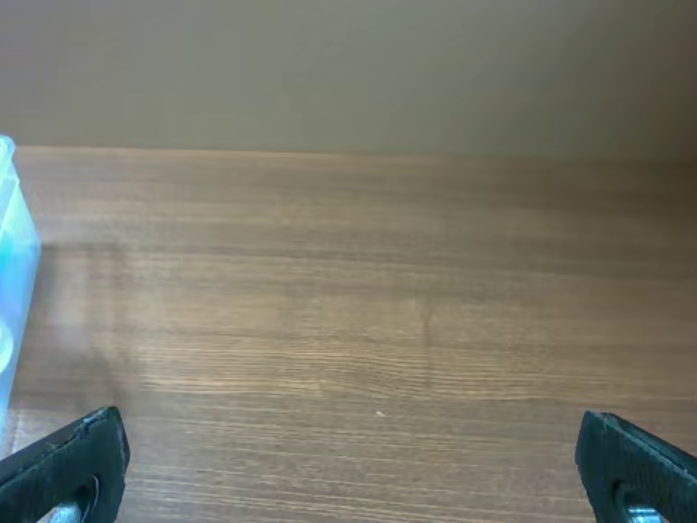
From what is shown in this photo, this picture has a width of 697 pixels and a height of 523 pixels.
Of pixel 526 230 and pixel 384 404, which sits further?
pixel 526 230

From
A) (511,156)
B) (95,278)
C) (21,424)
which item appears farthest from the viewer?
(511,156)

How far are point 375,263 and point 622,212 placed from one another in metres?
0.292

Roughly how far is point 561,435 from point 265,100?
0.478m

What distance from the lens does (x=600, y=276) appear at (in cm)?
41.1

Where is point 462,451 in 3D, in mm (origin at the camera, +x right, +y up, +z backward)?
(67, -112, -275)

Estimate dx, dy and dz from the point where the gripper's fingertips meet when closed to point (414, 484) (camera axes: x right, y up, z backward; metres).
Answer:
(0.034, -0.089, -0.164)

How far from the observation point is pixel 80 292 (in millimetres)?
385

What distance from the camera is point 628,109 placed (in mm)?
563

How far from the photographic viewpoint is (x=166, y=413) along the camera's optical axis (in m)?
0.294

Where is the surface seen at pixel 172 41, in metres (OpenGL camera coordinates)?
(-0.199, 0.250, -0.537)

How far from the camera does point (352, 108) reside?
1.887ft

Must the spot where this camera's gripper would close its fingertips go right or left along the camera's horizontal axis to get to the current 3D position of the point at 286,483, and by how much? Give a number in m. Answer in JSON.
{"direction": "left", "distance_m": 0.037}

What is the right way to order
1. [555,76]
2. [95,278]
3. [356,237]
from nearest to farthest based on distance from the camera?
[95,278]
[356,237]
[555,76]

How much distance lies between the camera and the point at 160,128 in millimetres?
600

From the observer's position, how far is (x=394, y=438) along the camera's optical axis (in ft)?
0.924

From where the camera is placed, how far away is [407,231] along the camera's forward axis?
1.524 feet

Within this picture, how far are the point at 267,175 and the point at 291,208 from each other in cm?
8.5

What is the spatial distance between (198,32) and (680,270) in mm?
555

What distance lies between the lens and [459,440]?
11.03 inches

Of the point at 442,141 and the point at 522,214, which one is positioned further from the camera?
the point at 442,141

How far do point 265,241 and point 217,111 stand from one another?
0.758 feet

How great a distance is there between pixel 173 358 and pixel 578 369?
0.283 m

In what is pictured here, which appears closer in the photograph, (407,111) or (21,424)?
(21,424)

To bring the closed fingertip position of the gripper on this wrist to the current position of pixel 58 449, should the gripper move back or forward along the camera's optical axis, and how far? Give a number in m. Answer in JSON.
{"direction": "back", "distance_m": 0.021}

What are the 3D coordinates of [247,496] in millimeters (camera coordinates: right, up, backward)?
(-53, -125, -252)

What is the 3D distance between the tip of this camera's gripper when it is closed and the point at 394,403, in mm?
215
